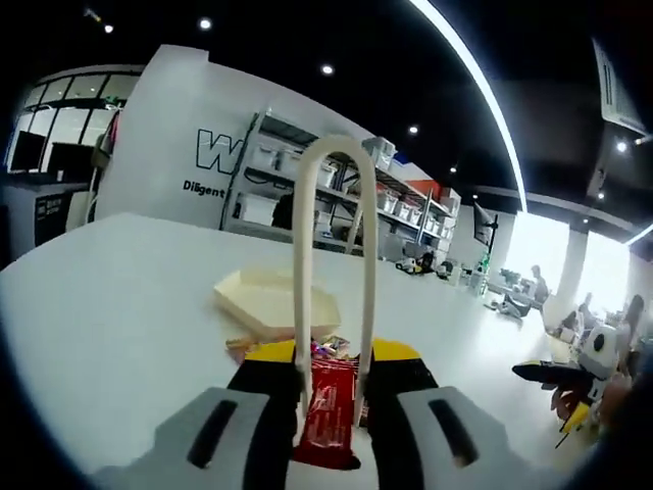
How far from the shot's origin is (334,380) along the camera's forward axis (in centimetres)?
12.3

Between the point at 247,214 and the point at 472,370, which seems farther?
the point at 247,214

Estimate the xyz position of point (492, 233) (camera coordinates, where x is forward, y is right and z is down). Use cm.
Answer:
(176.6, 166.7, -12.7)

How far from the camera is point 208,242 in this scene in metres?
0.631

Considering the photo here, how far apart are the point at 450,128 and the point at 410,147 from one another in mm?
1089

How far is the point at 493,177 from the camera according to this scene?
11.600 ft

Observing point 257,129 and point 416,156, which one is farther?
point 416,156

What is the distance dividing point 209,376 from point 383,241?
9.417 ft

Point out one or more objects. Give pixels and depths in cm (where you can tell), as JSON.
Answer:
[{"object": "cream hexagonal container", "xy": [270, 298], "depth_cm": 36.7}, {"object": "white table", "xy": [122, 305]}, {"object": "red snack bar", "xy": [329, 413], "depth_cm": 9.3}]

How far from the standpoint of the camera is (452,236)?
14.946ft

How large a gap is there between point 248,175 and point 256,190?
22.0 centimetres

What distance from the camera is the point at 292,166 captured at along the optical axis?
6.674 ft

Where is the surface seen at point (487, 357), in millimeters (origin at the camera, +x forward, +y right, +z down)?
(306, 317, 227)

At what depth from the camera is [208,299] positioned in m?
0.295

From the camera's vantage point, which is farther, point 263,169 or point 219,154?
point 219,154

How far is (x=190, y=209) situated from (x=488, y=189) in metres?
5.965

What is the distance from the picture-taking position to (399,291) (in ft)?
2.325

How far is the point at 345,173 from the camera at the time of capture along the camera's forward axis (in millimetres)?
3077
